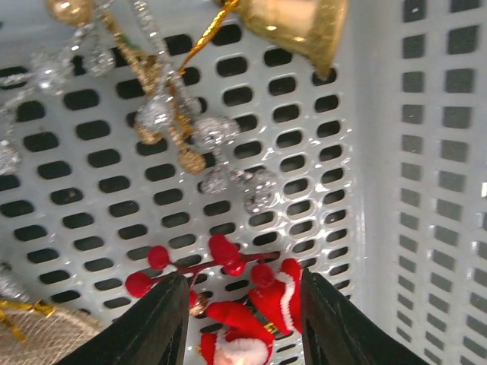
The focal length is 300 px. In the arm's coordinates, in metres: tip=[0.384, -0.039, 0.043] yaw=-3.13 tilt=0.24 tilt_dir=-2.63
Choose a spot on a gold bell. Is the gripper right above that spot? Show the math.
Gold bell: at (305, 26)
Going straight down, the gripper lands at: (236, 257)
Error right in the image ≈ 0.014 m
Error up in the image ≈ 0.076 m
Image right, in the arm's axes = (cos(yaw), sin(yaw)) = (cos(-3.13), sin(-3.13)) = (-1.000, -0.012)
Image up, in the arm's axes = (-sin(yaw), cos(yaw)) = (0.012, -1.000)
Move = error right · image right + error up · image up = 0.014 · (-1.000, -0.012) + 0.076 · (0.012, -1.000) = (-0.013, -0.076) m
Target = tip + move = (0.384, -0.039) + (-0.013, -0.076) = (0.371, -0.115) m
Length of the move = √((-0.013)² + (-0.076)²) = 0.077 m
Lined up (within 0.02 m)? 0.077 ≥ 0.02, so no
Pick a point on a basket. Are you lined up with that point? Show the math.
Basket: at (374, 148)
Going straight down, the gripper lands at: (236, 257)
Error right in the image ≈ 0.053 m
Error up in the image ≈ 0.039 m
Image right, in the arm's axes = (cos(yaw), sin(yaw)) = (cos(-3.13), sin(-3.13)) = (-1.000, -0.012)
Image up, in the arm's axes = (-sin(yaw), cos(yaw)) = (0.012, -1.000)
Move = error right · image right + error up · image up = 0.053 · (-1.000, -0.012) + 0.039 · (0.012, -1.000) = (-0.053, -0.040) m
Target = tip + move = (0.384, -0.039) + (-0.053, -0.040) = (0.331, -0.079) m
Length of the move = √((-0.053)² + (-0.040)²) = 0.066 m
Lined up (within 0.02 m)? 0.066 ≥ 0.02, so no
